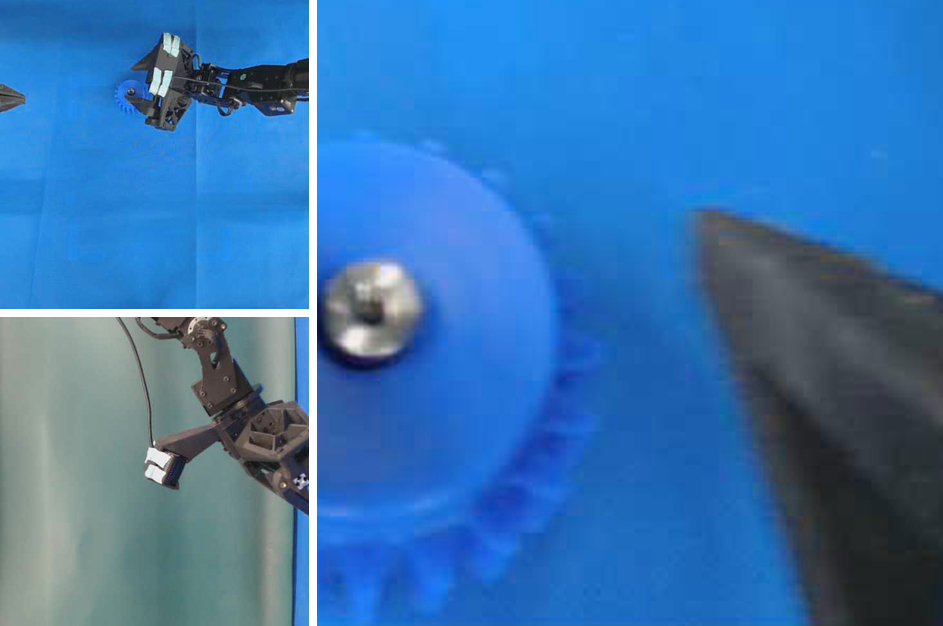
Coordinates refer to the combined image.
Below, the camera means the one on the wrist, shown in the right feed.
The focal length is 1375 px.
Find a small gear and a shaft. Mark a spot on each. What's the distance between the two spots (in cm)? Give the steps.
Small gear: at (417, 408), depth ≈ 15.8 cm
Shaft: at (370, 311), depth ≈ 15.9 cm
Difference across the image ≈ 1.2 cm
Depth difference = 15.9 − 15.8 = 0.1 cm
Total distance = √(difference across the image² + depth difference²) = √(1.2² + 0.1²) = 1.2 cm
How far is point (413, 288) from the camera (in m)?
0.161
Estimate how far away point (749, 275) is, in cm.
13.9
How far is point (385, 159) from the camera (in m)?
0.169
